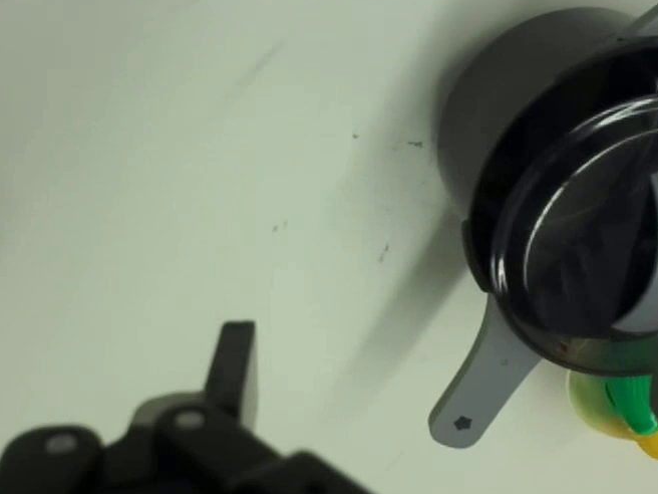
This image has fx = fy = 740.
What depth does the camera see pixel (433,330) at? Depth: 38.7 centimetres.
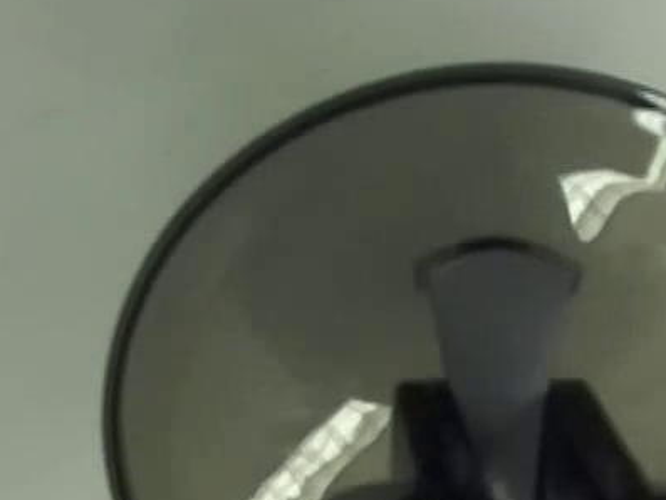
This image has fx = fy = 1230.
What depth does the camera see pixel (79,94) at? Depth: 25.3 centimetres.
